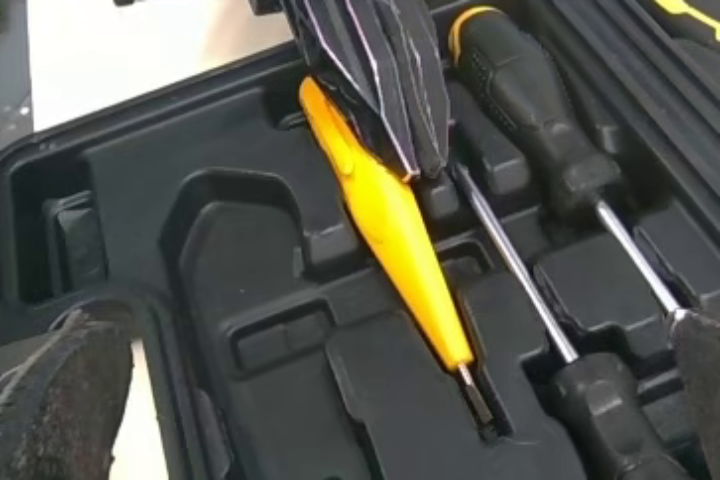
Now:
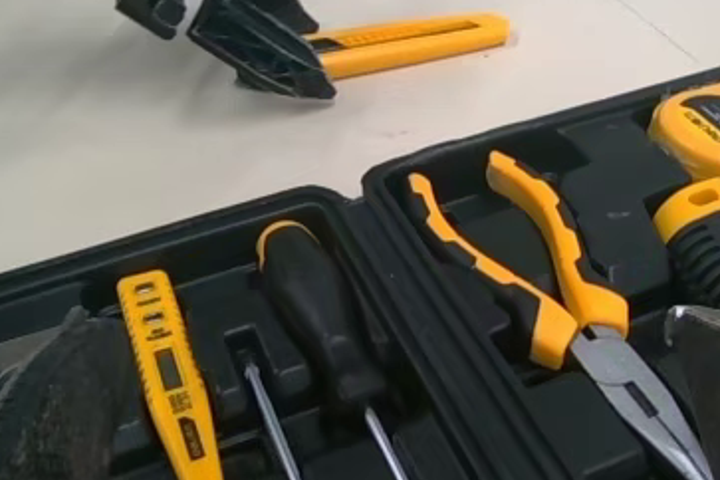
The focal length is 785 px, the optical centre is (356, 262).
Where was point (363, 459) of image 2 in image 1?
[603, 253]
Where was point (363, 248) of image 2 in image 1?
[577, 29]
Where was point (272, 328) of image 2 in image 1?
[479, 121]
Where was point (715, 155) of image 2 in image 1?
out of view
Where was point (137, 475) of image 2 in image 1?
[346, 282]
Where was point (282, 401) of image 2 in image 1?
[498, 200]
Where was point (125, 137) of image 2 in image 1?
out of view
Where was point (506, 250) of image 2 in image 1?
out of view
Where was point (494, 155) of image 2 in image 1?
out of view
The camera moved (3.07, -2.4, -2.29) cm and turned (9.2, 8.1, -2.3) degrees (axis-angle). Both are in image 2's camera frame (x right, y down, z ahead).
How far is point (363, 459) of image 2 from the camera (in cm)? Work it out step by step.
Match in image 1: (603, 253)
Lens distortion: small
With the camera's turn undone = (603, 253) rotated by (-9.2, -8.1, 2.3) degrees = (485, 386)
Disparity in x = 485 - 363 = 122 px
Pixels from centre = 485 - 356 = 129 px
Depth = (focal length · move right - pixels from centre · move ahead) / disparity = (785 · 3.07 - 129 · (-2.29)) / 122 = (2409.95 - (-295.41)) / 122 = 2705.36 / 122 = 22.2 cm
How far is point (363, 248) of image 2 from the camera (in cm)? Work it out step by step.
Match in image 1: (577, 29)
Lens distortion: small
With the camera's turn undone = (577, 29) rotated by (-9.2, -8.1, 2.3) degrees = (462, 172)
Disparity in x = 462 - 363 = 99 px
Pixels from centre = 462 - 356 = 106 px
Depth = (focal length · move right - pixels from centre · move ahead) / disparity = (785 · 3.07 - 106 · (-2.29)) / 99 = (2409.95 - (-242.74)) / 99 = 2652.69 / 99 = 26.8 cm
